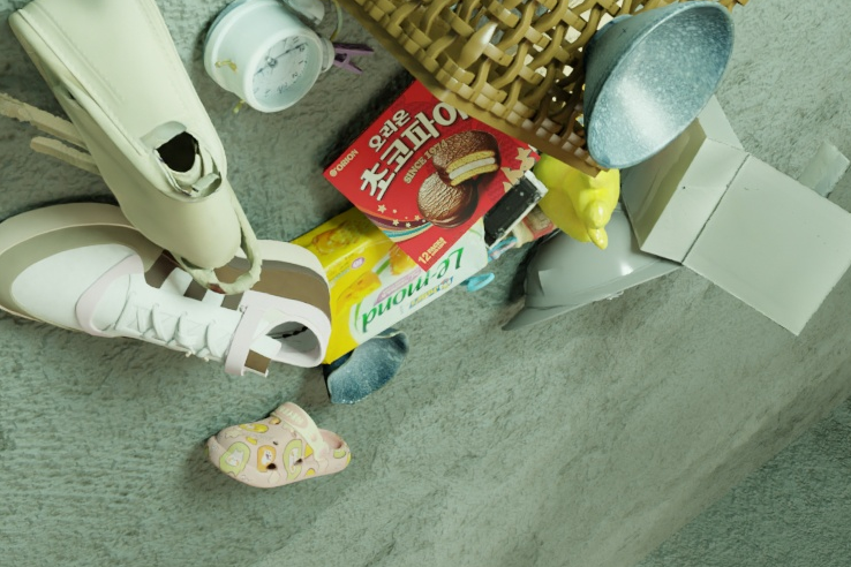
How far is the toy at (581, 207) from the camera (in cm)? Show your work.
Opposite edges: (532, 170), (620, 189)
Physical size across the view: about 9.9 cm
Size in the image = sqrt((620 - 532)^2 + (189 - 170)^2) = 90 px
Focal length: about 1060 px
Depth = focal length * physical size / size in the image = 1060 * 9.9 / 90 = 116.6 cm
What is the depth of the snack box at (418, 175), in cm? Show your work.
Opposite edges: (410, 257), (525, 142)
Physical size across the view: about 15.3 cm
Size in the image = sqrt((525 - 410)^2 + (257 - 142)^2) = 163 px
Depth = focal length * physical size / size in the image = 1060 * 15.3 / 163 = 99.5 cm
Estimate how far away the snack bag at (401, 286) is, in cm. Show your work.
Opposite edges: (324, 360), (482, 224)
Physical size across the view: about 21.5 cm
Size in the image = sqrt((482 - 324)^2 + (360 - 224)^2) = 208 px
Depth = focal length * physical size / size in the image = 1060 * 21.5 / 208 = 109.6 cm
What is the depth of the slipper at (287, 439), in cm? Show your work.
Opposite edges: (211, 461), (334, 432)
Physical size across the view: about 14.3 cm
Size in the image = sqrt((334 - 211)^2 + (461 - 432)^2) = 126 px
Depth = focal length * physical size / size in the image = 1060 * 14.3 / 126 = 120.3 cm
